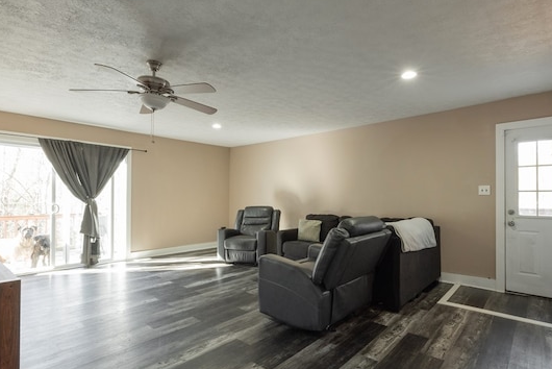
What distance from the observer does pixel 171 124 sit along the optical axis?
16.8ft

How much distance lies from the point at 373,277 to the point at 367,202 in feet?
6.39

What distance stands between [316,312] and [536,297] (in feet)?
9.45

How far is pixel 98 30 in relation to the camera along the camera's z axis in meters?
2.29

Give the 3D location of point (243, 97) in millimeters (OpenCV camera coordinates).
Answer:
(-398, -1092, 3681)

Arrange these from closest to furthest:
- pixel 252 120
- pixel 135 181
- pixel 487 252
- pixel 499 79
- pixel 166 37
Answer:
pixel 166 37 → pixel 499 79 → pixel 487 252 → pixel 252 120 → pixel 135 181

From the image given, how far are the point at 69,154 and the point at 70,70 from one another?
8.15ft

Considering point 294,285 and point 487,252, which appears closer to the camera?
point 294,285

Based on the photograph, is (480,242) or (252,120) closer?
(480,242)

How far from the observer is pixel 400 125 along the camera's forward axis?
4.42 meters

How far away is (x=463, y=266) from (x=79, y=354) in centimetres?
434

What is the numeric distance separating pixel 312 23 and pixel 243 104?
6.59 feet

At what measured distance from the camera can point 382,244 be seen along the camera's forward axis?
276 centimetres

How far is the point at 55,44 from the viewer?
252 cm

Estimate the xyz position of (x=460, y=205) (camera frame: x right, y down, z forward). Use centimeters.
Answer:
(256, 30, 377)

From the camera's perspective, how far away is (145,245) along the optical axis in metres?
5.86

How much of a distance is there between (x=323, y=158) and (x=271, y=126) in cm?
117

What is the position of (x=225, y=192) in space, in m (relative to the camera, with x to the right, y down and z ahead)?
(-1.25, 0.21, 7.31)

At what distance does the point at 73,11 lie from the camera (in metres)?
2.08

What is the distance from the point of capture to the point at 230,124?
502cm

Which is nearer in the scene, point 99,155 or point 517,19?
point 517,19

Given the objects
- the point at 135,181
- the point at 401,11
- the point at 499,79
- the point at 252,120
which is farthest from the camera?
the point at 135,181

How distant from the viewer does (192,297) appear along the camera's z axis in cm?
347
